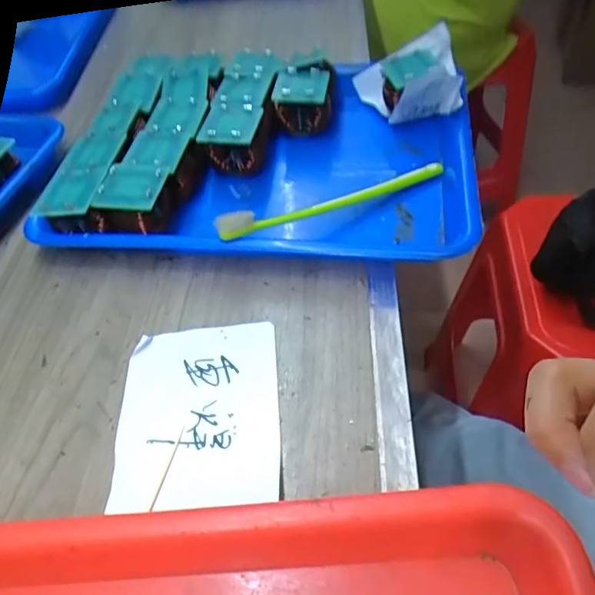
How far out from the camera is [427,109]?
0.473 m

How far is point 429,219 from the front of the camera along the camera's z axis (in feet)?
1.246

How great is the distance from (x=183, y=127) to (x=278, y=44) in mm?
366

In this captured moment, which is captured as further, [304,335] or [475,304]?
[475,304]

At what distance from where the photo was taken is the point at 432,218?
38.0 cm

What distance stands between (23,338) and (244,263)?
0.538 ft

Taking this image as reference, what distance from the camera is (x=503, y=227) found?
2.506 ft

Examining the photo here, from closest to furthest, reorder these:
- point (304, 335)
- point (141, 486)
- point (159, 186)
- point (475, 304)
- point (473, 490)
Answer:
point (473, 490) → point (141, 486) → point (304, 335) → point (159, 186) → point (475, 304)

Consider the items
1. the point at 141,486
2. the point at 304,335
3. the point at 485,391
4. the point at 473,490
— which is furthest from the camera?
the point at 485,391

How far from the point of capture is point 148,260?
389 millimetres

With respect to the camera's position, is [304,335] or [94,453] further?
[304,335]

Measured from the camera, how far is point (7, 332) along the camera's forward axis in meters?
0.355

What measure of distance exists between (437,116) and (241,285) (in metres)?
0.257

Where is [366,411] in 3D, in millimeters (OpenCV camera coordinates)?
(40, 66, 287)

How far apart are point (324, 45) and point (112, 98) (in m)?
0.408

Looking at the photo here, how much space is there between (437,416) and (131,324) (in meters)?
0.461

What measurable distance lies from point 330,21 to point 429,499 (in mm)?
692

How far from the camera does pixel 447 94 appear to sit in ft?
1.479

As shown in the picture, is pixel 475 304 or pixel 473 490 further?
pixel 475 304

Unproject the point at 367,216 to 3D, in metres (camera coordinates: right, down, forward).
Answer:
(0.054, -0.063, 0.387)

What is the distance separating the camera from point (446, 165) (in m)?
0.408

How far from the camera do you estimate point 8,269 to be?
39.8 cm

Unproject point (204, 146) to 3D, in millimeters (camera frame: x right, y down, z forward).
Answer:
(-79, -128, 424)
